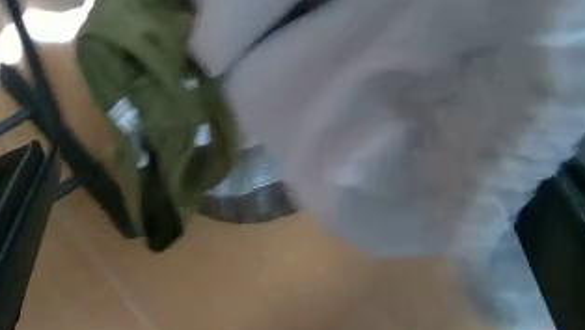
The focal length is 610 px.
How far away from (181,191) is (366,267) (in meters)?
0.410

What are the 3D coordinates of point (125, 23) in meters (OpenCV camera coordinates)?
(-0.128, -0.108, 0.463)

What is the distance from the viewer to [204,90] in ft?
1.568

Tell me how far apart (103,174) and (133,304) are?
21.4 cm

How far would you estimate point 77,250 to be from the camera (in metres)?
0.880

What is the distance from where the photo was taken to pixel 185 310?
83.3cm

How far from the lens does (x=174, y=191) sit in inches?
21.46

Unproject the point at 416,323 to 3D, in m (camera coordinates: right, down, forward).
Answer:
(0.164, 0.213, 0.842)

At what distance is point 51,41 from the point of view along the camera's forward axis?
1092mm

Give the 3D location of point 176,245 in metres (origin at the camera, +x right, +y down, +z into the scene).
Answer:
(-0.171, 0.116, 0.885)

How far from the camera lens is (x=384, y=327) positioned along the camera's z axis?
0.840 metres

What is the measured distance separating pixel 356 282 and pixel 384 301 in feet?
0.149

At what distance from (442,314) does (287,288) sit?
0.693ft

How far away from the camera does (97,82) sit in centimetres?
47.9

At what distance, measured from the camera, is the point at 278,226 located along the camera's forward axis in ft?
2.988

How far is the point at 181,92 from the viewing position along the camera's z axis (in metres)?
0.472

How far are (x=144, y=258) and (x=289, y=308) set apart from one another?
221mm

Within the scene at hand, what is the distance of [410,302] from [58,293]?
1.617ft
